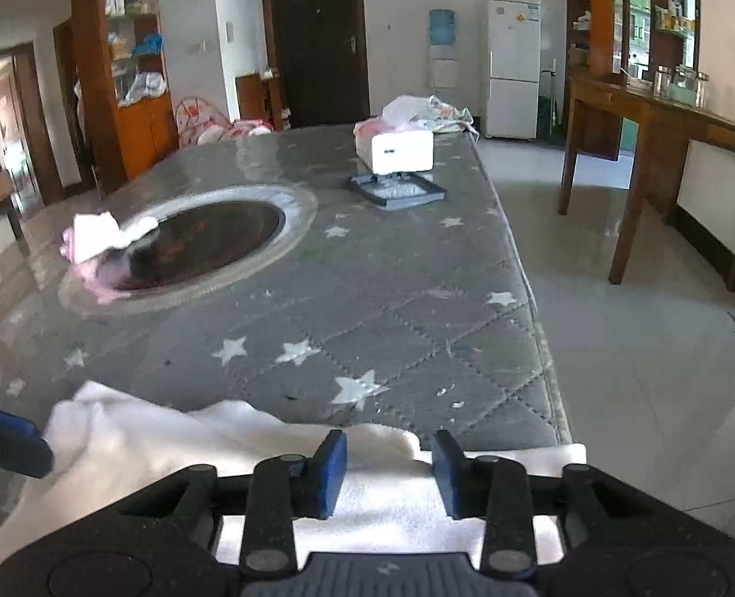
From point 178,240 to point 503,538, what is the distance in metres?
0.46

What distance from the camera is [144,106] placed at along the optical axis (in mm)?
2924

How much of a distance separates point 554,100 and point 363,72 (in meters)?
1.97

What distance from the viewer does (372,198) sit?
449 mm

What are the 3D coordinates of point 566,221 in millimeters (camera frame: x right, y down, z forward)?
(1066, -439, 2026)

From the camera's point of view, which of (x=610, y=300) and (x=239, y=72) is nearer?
(x=610, y=300)

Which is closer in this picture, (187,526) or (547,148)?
(187,526)

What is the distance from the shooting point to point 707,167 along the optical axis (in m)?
1.58

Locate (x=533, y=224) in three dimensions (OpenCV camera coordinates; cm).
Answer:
(85.1, -39.7, 199.4)

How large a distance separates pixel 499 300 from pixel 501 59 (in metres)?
3.82

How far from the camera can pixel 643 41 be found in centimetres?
258.0

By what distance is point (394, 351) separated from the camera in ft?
0.81

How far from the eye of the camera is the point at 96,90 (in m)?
2.48

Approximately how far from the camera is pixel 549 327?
1308 millimetres

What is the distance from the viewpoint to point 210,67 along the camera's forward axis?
10.218ft

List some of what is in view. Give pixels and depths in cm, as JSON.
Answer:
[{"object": "wooden side table", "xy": [665, 123], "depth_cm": 109.9}, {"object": "garment", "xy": [166, 445], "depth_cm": 16.4}]

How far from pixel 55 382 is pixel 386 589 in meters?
0.31

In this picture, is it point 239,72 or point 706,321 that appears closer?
point 706,321
